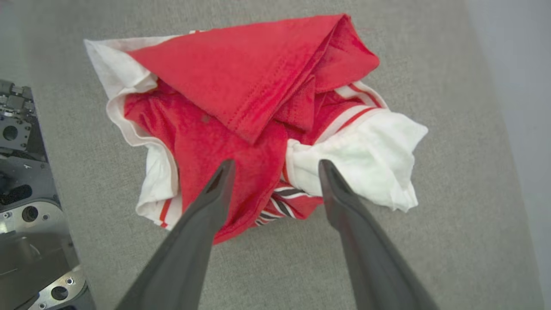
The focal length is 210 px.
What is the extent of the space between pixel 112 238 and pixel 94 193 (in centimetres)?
4.1

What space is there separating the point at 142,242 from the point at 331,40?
21.3 centimetres

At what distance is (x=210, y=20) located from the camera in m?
0.179

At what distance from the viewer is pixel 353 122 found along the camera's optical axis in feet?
0.479

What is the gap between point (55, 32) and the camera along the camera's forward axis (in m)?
0.172

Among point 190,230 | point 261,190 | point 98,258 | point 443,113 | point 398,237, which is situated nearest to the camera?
point 190,230

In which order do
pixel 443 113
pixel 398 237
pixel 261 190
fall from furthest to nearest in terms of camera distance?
pixel 443 113, pixel 398 237, pixel 261 190

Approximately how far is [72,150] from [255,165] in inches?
6.50

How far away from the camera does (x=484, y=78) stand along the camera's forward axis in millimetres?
245

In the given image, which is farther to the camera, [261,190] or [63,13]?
[63,13]

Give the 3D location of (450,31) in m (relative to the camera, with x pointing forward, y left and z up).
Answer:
(0.234, -0.206, 0.141)

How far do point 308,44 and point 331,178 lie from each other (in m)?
0.081

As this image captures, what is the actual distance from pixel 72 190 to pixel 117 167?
44mm

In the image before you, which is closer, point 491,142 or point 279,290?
point 279,290

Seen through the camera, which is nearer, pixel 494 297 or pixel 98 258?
pixel 98 258

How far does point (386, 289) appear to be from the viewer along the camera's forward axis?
5.4cm

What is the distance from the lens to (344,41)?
0.142 meters

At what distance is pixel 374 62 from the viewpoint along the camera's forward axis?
145mm

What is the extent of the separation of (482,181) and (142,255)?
0.356 meters

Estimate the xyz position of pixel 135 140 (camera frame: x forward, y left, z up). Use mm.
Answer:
(132, 88, 8)

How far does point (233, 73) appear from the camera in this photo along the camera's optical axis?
11.7cm

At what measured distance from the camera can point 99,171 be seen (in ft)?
0.564

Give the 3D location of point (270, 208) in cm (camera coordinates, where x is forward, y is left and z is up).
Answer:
(14.2, 0.2, -3.8)
